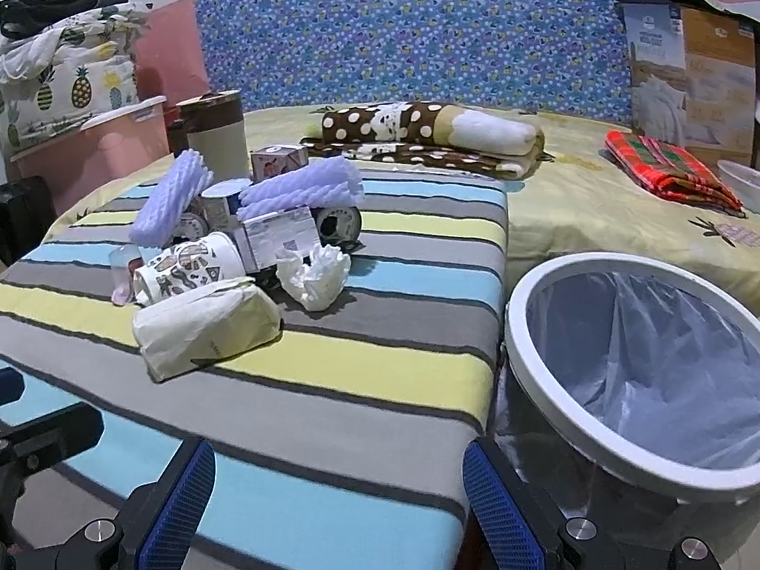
Q: The crumpled tissue near 315,277: how wide?
A: The crumpled tissue near 315,277: about 1.7 in.
Q: ok so the crumpled tissue near 315,277 and the lined bin near 652,376, which one is further away from the camera in this shot
A: The lined bin, I'd say.
Q: Any idea how far the crumpled tissue near 315,277 is from the lined bin near 652,376?
A: I get 12.8 in.
